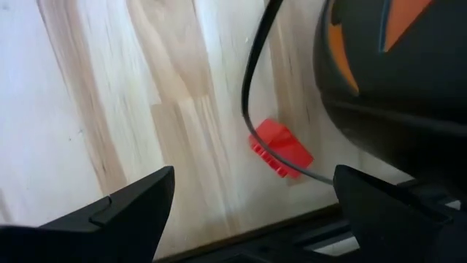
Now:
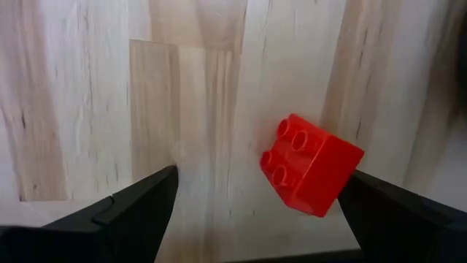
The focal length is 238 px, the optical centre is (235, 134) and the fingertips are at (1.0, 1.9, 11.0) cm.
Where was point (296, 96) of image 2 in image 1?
[256, 106]
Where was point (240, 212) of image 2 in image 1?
[245, 193]
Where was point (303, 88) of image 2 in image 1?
[259, 99]
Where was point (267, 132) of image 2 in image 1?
[245, 133]
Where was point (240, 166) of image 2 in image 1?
[235, 161]
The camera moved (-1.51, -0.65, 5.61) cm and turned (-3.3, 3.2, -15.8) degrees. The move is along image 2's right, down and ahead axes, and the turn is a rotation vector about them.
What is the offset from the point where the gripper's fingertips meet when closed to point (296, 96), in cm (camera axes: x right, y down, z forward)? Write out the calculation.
Same point in image 1: (256, 106)
Lens distortion: small
Without the rotation = (256, 106) rotated by (3.3, -3.2, 15.8) degrees = (252, 97)
Shift in x = 252 − 296 = -44 px
Pixels from centre = 252 − 235 = 17 px
Depth = (focal length × move right − pixels from centre × move ahead) / shift = (238 × (-1.51) − 17 × 5.61) / (-44) = (-359.38 − 95.37) / (-44) = -454.75 / (-44) = 10.3 cm
Right of the camera = (x − centre x) × depth / focal length = (296 − 235) × 10.3 / 238 = 2.6 cm
Down from the camera = (y − centre y) × depth / focal length = (96 − 134) × 10.3 / 238 = -1.6 cm
From the fingertips = (right, down, depth) − fingertips = (2.6, -1.6, 10.3) − (1.0, 1.9, 11.0) = (1.6, -3.5, -0.7) cm
Is that point where the fingertips would close? no
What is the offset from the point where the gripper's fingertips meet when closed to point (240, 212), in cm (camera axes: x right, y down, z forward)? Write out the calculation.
Same point in image 1: (245, 193)
Lens distortion: small
Without the rotation = (245, 193) rotated by (3.3, -3.2, 15.8) degrees = (217, 178)
Shift in y = 178 − 212 = -34 px
Pixels from centre = 178 − 134 = 44 px
Depth = (focal length × move down − pixels from centre × move ahead) / shift = (238 × (-0.65) − 44 × 5.61) / (-34) = (-154.7 − 246.84) / (-34) = -401.54 / (-34) = 11.8 cm
Right of the camera = (x − centre x) × depth / focal length = (240 − 235) × 11.8 / 238 = 0.2 cm
Down from the camera = (y − centre y) × depth / focal length = (212 − 134) × 11.8 / 238 = 3.9 cm
From the fingertips = (right, down, depth) − fingertips = (0.2, 3.9, 11.8) − (1.0, 1.9, 11.0) = (-0.8, 2.0, 0.8) cm
Is that point where the fingertips would close? no
